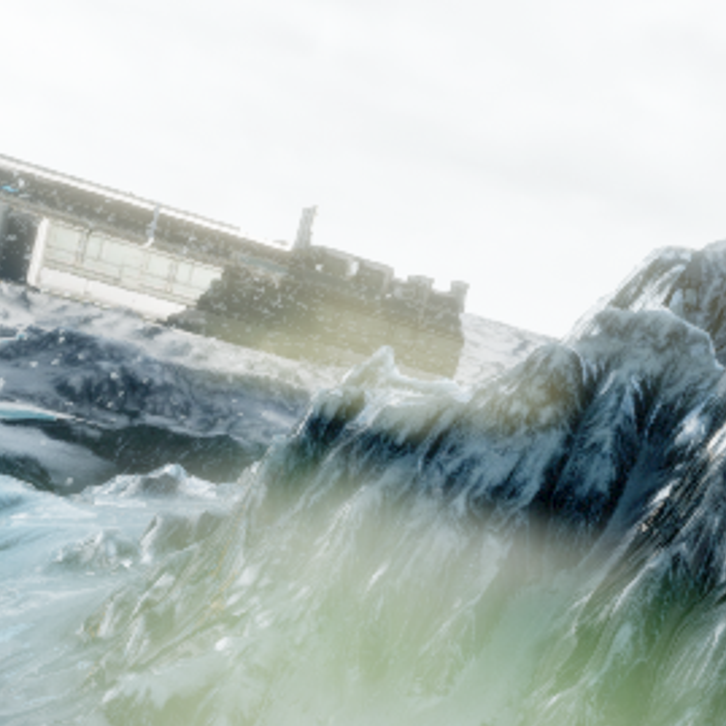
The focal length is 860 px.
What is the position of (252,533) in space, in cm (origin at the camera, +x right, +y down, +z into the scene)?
(-74, 117, 572)

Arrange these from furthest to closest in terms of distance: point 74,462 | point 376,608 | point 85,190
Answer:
point 85,190
point 74,462
point 376,608

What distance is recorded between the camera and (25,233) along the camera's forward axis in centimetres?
3488

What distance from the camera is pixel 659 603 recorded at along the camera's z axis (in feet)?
13.6

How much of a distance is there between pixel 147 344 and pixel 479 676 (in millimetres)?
28689

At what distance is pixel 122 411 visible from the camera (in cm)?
1904

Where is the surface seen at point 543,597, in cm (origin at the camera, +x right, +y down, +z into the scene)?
(105, 138, 487)

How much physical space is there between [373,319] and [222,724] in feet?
112

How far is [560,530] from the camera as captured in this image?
514 cm

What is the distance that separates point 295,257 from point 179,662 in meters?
35.8

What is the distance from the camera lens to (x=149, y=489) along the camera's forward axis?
11.2 meters

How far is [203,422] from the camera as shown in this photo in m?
19.8

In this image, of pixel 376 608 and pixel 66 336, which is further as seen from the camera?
pixel 66 336

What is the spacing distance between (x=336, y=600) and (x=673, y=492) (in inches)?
79.8

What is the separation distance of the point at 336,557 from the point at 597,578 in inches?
60.5

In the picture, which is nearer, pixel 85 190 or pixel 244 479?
pixel 244 479

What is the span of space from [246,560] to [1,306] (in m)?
28.2

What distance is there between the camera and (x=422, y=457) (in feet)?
18.4

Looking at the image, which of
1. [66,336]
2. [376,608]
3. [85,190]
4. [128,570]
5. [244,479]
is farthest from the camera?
[85,190]

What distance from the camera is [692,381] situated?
5.93 metres

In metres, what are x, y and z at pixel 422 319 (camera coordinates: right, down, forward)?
(2.75, -1.75, 39.59)

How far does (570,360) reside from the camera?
589 centimetres
